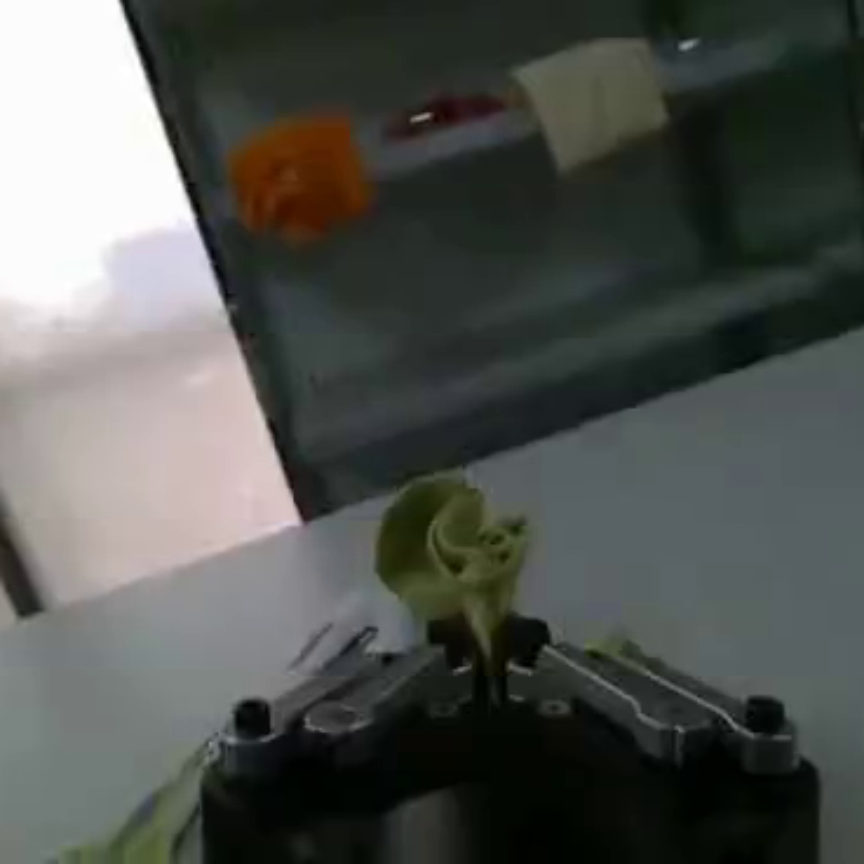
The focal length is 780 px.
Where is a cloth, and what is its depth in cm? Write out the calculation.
Pixel: (592, 88)
Opposite edges: (539, 121), (657, 69)
Size in pixels = sqrt((657 - 539)^2 + (121 - 69)^2) = 129 px
Physical size ≈ 19.8 cm
Depth = focal length * physical size / size in pixels = 780 * 19.8 / 129 = 119.7 cm
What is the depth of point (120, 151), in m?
1.543
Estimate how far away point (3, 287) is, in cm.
157.6
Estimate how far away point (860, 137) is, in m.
1.126
